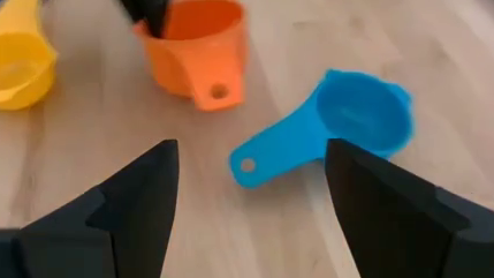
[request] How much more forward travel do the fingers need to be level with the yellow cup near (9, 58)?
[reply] 0.197 metres.
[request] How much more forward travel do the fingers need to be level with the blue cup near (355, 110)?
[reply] 0.176 metres.
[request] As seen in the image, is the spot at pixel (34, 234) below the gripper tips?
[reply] Yep.
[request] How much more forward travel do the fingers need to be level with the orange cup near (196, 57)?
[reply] 0.151 metres.
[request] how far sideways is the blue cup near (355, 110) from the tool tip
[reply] Right: 0.101 metres.
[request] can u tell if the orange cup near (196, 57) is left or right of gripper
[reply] Left.
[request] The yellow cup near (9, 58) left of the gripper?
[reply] Yep.
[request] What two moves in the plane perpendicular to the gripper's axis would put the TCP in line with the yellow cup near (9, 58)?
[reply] Left: 0.179 metres / down: 0.026 metres.
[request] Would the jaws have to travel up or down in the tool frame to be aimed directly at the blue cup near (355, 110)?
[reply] Down.
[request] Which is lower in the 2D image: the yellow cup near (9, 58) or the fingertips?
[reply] The fingertips.
